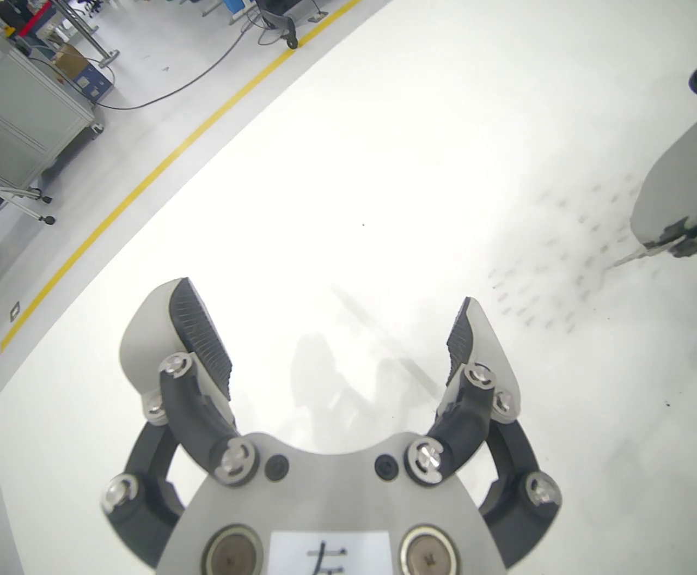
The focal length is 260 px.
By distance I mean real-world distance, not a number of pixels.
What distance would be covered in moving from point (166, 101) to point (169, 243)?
102.00 inches

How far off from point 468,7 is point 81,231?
240.5 centimetres

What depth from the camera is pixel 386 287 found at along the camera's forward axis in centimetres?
19.8

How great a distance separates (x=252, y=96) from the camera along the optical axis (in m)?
1.65

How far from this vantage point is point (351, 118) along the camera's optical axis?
0.868 ft

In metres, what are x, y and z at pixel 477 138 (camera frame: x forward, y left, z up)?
(0.217, -0.118, 0.127)

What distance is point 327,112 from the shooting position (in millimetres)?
277

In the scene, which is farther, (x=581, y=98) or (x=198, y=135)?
(x=198, y=135)

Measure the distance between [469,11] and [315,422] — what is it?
456 mm

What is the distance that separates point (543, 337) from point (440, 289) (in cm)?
6.9

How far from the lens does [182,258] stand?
0.880 feet

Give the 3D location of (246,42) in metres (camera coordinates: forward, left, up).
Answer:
(1.965, 0.750, 1.959)

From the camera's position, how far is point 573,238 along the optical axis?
172mm

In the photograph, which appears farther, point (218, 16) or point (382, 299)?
point (218, 16)

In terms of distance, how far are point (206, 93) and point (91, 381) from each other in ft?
7.68

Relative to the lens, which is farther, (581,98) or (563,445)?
(581,98)

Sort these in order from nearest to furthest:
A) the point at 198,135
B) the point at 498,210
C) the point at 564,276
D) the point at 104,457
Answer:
1. the point at 564,276
2. the point at 498,210
3. the point at 104,457
4. the point at 198,135

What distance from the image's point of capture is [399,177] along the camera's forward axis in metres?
0.23

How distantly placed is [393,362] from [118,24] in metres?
6.72

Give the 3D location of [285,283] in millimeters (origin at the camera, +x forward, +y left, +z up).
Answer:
(224, 46, 4)

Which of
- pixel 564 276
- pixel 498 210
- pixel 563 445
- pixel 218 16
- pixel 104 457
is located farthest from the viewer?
pixel 218 16

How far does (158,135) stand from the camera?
6.064 ft

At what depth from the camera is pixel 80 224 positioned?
5.700ft
